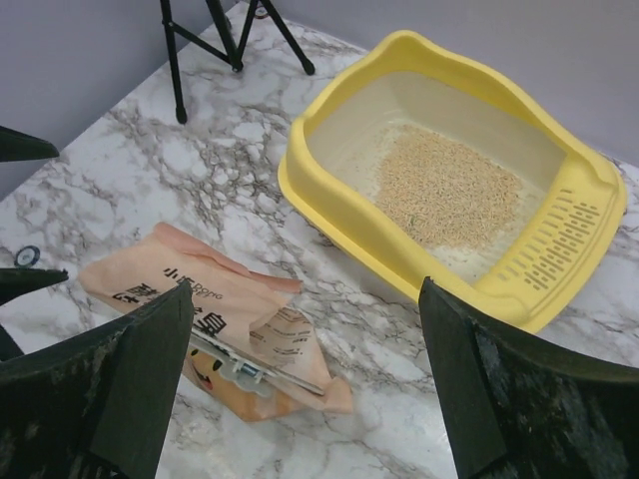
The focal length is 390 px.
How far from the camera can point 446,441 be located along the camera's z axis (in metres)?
0.417

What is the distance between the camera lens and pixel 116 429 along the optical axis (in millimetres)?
92

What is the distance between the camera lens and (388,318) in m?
0.483

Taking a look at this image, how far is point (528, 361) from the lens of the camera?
7.5cm

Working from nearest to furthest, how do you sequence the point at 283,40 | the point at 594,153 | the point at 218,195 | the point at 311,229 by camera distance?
the point at 594,153, the point at 311,229, the point at 218,195, the point at 283,40

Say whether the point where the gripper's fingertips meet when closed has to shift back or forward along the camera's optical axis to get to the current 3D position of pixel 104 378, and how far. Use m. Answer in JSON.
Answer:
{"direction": "back", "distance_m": 0.063}

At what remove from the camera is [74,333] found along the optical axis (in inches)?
20.74

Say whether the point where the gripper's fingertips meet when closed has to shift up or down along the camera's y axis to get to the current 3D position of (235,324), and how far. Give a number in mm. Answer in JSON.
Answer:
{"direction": "down", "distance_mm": 51}

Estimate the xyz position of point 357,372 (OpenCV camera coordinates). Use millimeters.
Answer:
(42, 154, 460)

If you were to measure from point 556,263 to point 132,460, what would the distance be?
0.412m

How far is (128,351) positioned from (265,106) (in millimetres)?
629

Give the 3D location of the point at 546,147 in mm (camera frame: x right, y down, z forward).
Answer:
(275, -116, 476)

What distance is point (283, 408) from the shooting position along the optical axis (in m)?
0.359

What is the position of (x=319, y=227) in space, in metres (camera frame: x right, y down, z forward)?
(-0.004, -0.017, 0.454)

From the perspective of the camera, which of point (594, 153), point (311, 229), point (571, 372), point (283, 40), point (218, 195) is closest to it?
point (571, 372)

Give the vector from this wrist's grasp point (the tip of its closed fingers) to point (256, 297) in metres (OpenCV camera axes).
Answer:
(-0.060, 0.036, 0.242)

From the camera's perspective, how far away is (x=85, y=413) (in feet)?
0.261

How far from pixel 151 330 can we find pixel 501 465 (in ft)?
0.309

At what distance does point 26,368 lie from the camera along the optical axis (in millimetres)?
74

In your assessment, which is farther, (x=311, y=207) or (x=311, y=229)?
(x=311, y=229)

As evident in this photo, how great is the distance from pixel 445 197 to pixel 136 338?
0.479 meters

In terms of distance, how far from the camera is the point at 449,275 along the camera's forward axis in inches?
15.04

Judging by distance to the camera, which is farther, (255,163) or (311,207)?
(255,163)

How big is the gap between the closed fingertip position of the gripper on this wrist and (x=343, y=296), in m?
0.359

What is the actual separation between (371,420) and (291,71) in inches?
22.83

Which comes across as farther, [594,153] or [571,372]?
[594,153]

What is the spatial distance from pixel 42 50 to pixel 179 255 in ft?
1.575
